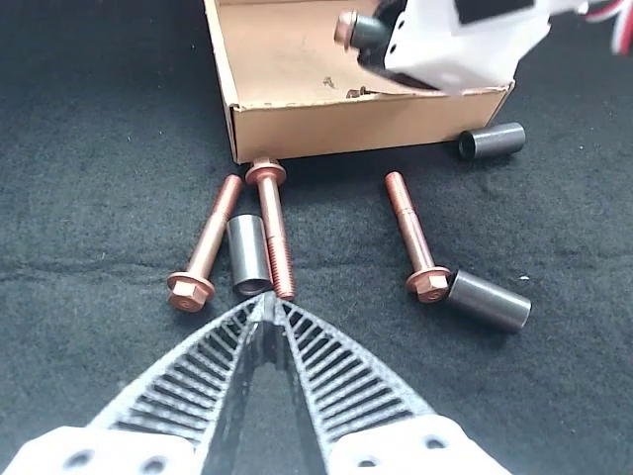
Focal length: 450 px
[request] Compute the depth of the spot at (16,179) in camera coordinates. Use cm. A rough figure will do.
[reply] 27cm.
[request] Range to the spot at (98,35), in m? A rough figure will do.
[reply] 0.38m.
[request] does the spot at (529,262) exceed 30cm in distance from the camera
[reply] No.
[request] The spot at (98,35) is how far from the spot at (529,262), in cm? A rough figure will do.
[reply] 38cm.
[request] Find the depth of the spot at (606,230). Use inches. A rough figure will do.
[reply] 10in.
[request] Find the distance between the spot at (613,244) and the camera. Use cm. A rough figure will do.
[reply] 24cm.
